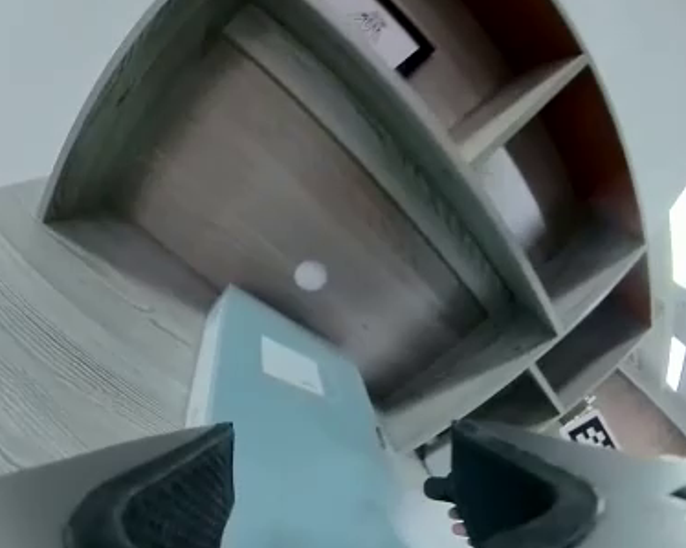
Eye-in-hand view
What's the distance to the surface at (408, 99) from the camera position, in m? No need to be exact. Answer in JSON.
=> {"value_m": 0.22}
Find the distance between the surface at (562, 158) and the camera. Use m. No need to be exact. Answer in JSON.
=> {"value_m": 0.37}
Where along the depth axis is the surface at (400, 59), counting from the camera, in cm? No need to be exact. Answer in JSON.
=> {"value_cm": 30}
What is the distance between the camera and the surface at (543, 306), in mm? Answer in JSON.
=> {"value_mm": 320}
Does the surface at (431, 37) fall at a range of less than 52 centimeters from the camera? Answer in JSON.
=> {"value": true}
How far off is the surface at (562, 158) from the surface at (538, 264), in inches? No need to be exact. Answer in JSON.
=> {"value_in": 8}
